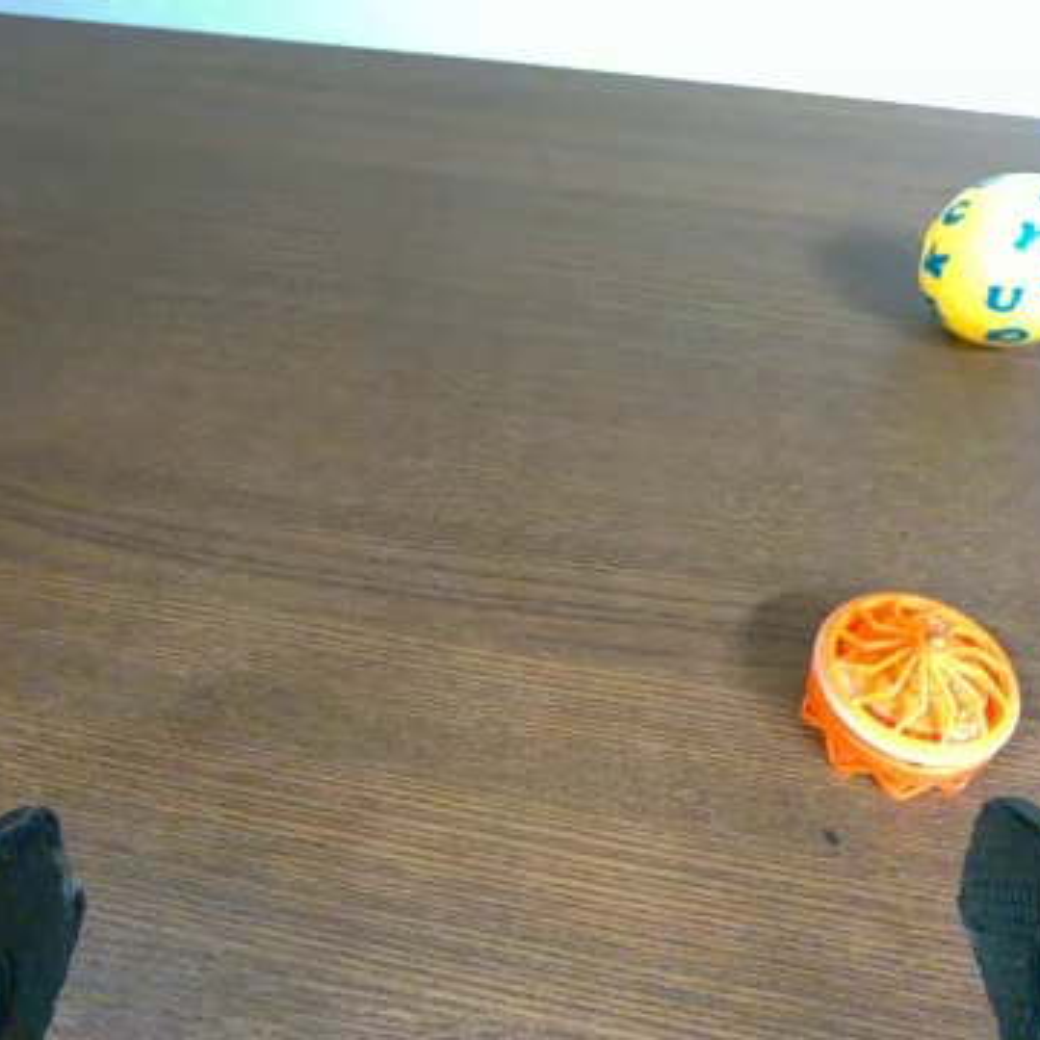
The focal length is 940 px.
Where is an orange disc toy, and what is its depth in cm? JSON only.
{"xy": [914, 694], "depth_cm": 23.6}
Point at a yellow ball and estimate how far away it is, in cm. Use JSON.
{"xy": [1021, 261], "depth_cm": 33.6}
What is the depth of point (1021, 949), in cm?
8.6
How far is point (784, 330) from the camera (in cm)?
38.7
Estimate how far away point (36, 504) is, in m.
0.307
